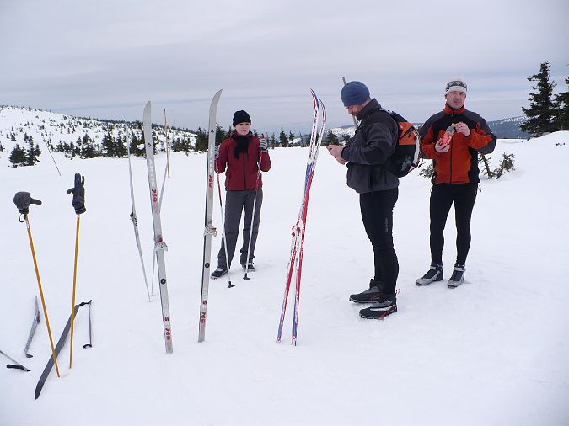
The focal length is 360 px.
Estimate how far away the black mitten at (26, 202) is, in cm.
267.2
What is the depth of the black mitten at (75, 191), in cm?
278.9
